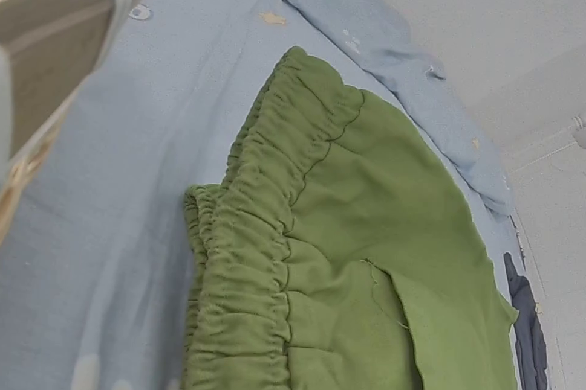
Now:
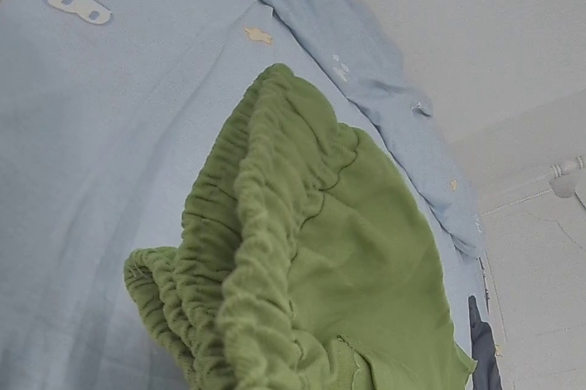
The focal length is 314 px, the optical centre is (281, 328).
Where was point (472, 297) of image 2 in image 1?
[507, 254]
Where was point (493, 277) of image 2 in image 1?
[526, 235]
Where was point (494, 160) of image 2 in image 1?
[514, 119]
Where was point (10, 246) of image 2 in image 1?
[112, 180]
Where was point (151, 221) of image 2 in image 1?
[218, 166]
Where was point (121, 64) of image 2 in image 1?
[169, 50]
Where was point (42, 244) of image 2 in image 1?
[137, 180]
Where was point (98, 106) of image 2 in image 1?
[160, 82]
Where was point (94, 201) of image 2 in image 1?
[172, 151]
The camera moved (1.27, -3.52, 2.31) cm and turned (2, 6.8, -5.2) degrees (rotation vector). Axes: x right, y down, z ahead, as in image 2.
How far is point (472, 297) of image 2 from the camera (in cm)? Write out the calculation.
Same point in image 1: (507, 254)
Lens distortion: too large to triangulate
Depth by eye ≈ 70.1 cm
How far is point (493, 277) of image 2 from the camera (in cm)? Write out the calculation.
Same point in image 1: (526, 235)
Lens distortion: too large to triangulate
Depth by eye ≈ 99.6 cm
